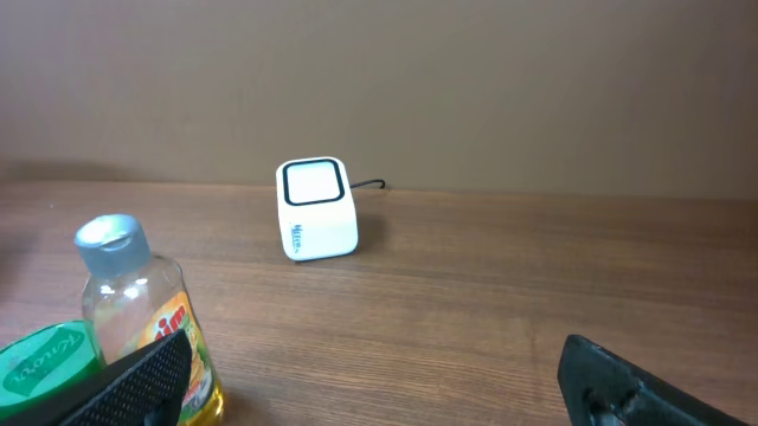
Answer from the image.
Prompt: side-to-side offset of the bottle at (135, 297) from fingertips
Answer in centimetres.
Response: 13.5 centimetres left

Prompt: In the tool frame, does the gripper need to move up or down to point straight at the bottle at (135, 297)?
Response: down

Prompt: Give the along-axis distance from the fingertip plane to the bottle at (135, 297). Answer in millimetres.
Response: 102 millimetres

